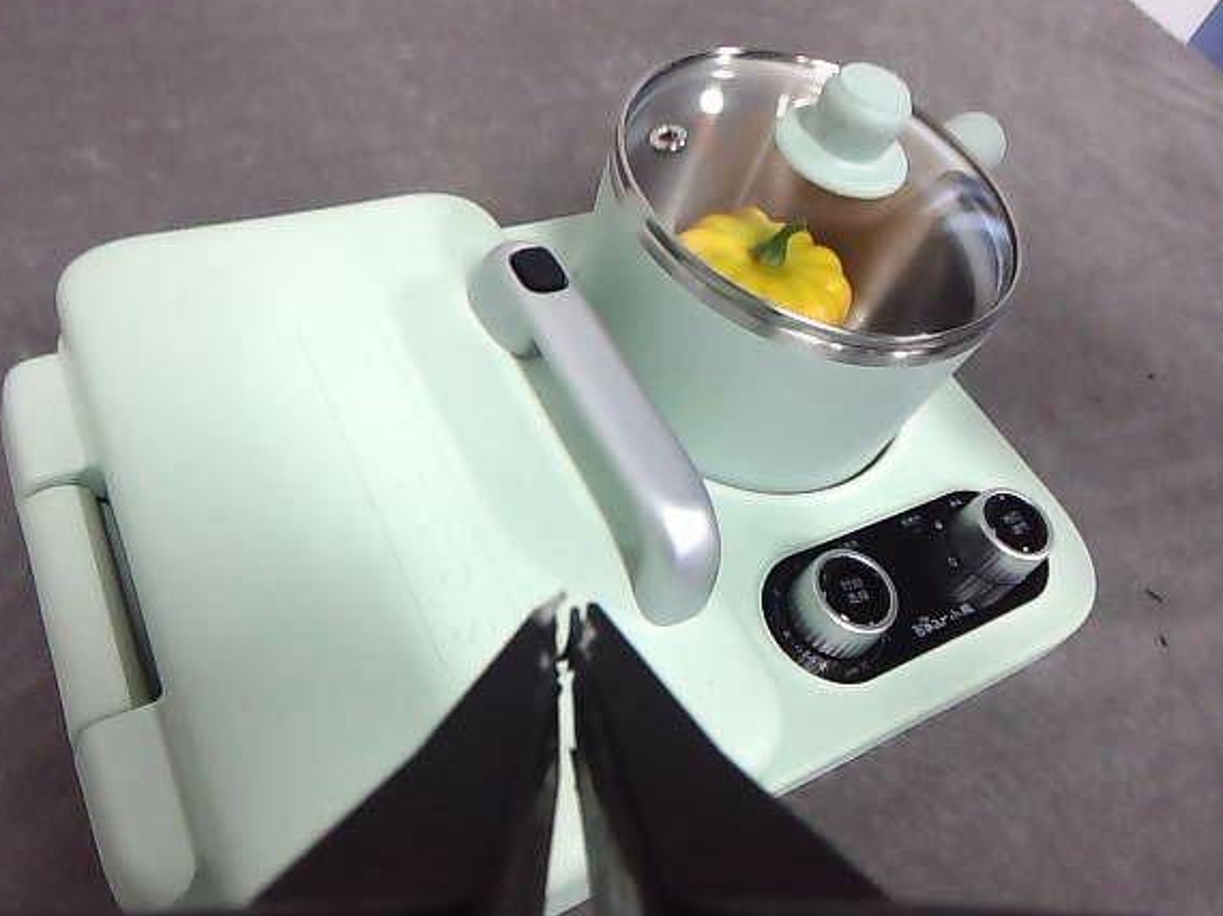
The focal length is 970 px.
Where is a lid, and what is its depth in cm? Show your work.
Position in the image: (824, 144)
Endpoints: (619, 140), (1017, 259)
Size in the image = √((1017 - 619)² + (259 - 140)²) = 415 px
Actual size ≈ 15.4 cm
Depth = focal length × actual size / size in the image = 970 × 15.4 / 415 = 36.0 cm
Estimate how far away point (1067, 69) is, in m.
0.779
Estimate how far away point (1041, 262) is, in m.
0.615
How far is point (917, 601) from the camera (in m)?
0.364
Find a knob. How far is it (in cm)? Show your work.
Position in the image: (844, 601)
Endpoints: (805, 640), (878, 567)
Size in the image = √((878 - 805)² + (640 - 567)²) = 103 px
Actual size ≈ 3.7 cm
Depth = focal length × actual size / size in the image = 970 × 3.7 / 103 = 34.8 cm
